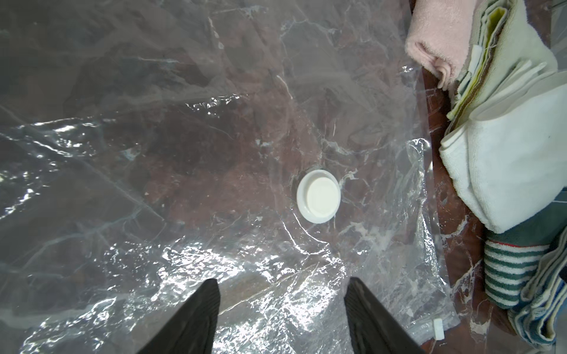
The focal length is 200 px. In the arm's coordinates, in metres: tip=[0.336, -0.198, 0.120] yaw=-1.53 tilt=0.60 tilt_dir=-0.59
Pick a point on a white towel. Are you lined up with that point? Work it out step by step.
White towel: at (505, 152)
Where the gripper would land if lowered straight down: (241, 230)
Offset right in the picture ~ 0.367 m
Offset up in the picture ~ 0.081 m
Picture right, in the arm's axes = (cos(yaw), sin(yaw)) = (cos(-1.53), sin(-1.53)) = (0.041, -0.999)
Picture up, in the arm's axes = (-sin(yaw), cos(yaw)) = (0.999, 0.041)
Move = offset right * picture right + offset up * picture up = 0.367 * (0.041, -0.999) + 0.081 * (0.999, 0.041) = (0.096, -0.363) m
Goal = tip + move = (0.336, -0.198) + (0.096, -0.363) = (0.432, -0.561) m
Distance to move = sqrt(0.096**2 + (-0.363)**2) = 0.375 m
Lined up (within 0.02 m)? 0.375 >= 0.02, so no
